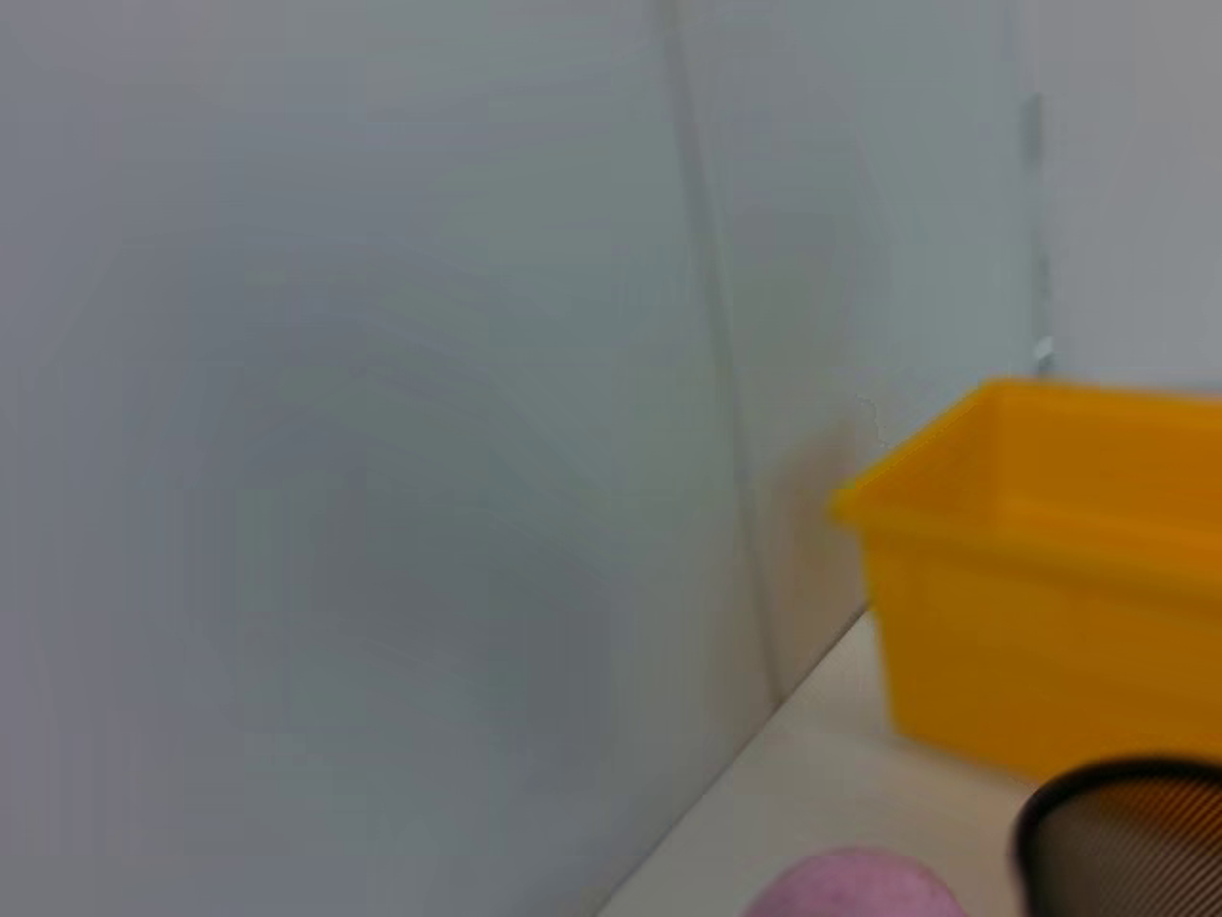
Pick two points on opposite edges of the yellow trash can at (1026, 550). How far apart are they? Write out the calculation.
Real size ≈ 17.4 cm
Endpoints: (1026, 381), (1026, 776)
Size in the image = 776 − 381 = 395 px
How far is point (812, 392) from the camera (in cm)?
54.1
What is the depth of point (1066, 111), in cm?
75.2
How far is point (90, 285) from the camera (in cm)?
25.9
